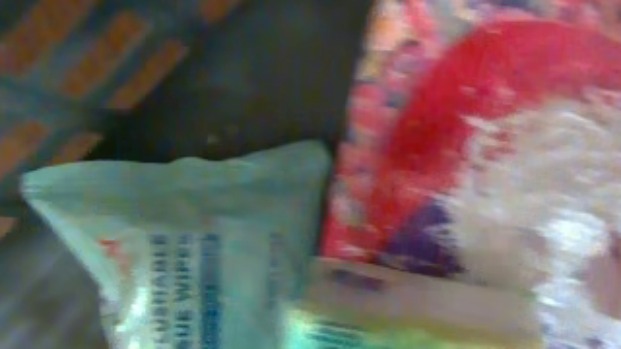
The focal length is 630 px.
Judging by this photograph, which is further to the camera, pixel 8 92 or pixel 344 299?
pixel 8 92

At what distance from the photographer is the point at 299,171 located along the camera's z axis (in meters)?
0.189

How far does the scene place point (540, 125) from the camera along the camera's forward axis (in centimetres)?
13.5

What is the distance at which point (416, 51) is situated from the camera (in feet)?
0.480

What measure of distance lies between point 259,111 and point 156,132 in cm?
3.2

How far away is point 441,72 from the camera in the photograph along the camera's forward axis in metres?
0.144

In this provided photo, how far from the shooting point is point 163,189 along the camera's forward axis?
0.183 meters

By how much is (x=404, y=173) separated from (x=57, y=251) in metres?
0.125

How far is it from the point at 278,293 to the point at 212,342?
2.2 cm

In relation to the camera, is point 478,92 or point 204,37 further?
point 204,37

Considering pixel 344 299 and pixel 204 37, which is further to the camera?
pixel 204 37

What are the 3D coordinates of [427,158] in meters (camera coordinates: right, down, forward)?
(0.027, -0.004, 0.143)

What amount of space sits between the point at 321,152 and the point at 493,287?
77 millimetres

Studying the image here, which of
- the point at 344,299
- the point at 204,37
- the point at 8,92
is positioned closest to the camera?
the point at 344,299

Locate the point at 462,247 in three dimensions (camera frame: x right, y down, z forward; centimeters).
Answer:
(3.4, 1.6, 13.8)

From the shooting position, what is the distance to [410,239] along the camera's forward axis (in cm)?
14.4

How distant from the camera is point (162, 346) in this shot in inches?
6.67

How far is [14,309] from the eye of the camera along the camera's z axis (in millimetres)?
218

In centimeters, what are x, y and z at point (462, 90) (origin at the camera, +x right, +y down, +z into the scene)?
(3.5, -1.9, 14.2)

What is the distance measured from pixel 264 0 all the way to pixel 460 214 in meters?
0.093

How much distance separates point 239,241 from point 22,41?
70mm

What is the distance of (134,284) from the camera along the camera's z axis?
0.171 m

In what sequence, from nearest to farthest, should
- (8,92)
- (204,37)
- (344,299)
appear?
1. (344,299)
2. (8,92)
3. (204,37)
